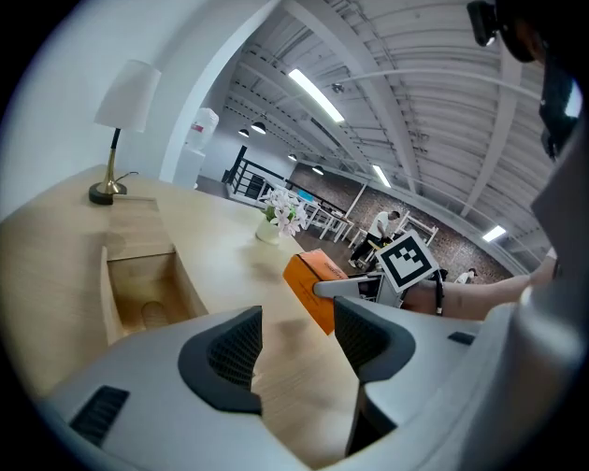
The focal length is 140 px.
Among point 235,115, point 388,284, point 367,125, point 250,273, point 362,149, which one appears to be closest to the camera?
point 388,284

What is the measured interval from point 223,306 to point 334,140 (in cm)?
481.2

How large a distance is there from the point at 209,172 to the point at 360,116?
4.900m

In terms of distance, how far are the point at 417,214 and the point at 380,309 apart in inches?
199.08

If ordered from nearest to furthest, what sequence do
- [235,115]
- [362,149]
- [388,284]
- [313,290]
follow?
[388,284], [313,290], [362,149], [235,115]

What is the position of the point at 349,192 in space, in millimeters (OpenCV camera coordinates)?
(1964, -1532, 4732)

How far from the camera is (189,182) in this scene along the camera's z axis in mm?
1269

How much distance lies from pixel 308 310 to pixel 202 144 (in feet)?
5.866

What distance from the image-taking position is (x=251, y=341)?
7.5 cm

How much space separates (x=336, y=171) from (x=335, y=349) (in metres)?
5.652

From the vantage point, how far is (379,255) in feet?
0.574

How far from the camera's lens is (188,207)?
435 mm

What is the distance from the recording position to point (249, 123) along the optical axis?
4.209 m

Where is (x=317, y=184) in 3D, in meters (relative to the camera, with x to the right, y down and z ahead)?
(0.863, -1.933, 5.089)

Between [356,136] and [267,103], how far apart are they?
109.92 inches

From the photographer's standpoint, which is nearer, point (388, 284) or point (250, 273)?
point (388, 284)

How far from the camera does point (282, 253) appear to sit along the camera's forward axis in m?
0.523

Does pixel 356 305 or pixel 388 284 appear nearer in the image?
pixel 356 305

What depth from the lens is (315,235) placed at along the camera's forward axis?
3.782 metres

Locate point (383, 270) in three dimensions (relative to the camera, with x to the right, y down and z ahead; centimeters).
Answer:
(12.7, 5.1, 17.8)

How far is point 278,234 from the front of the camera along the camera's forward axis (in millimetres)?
515

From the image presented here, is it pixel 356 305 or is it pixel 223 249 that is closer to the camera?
pixel 356 305

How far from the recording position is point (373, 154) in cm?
338.3
